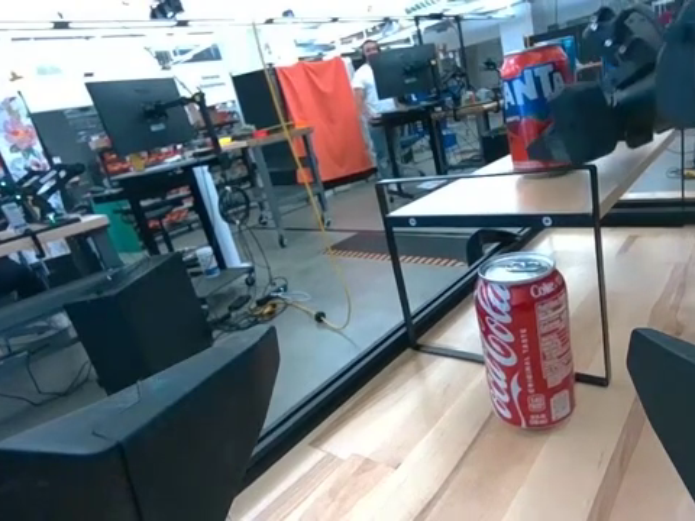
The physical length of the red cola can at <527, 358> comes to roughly 129 mm.
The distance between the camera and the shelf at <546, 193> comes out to 395 mm.
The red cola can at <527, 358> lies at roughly 321 mm from the camera.
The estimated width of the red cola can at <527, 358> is 61 mm.
